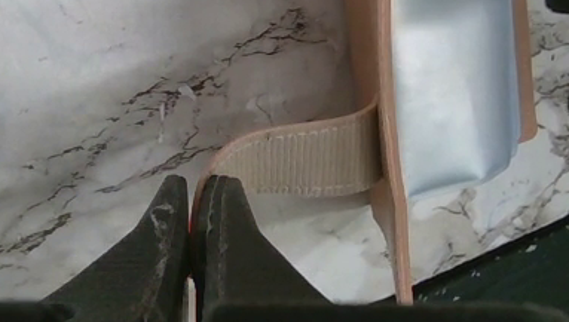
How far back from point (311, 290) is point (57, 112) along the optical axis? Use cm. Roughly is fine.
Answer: 9 centimeters
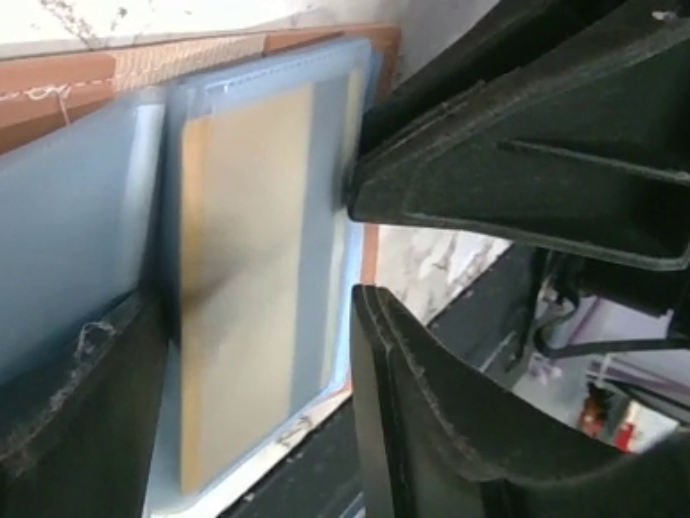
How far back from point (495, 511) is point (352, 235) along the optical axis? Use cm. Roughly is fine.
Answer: 14 centimeters
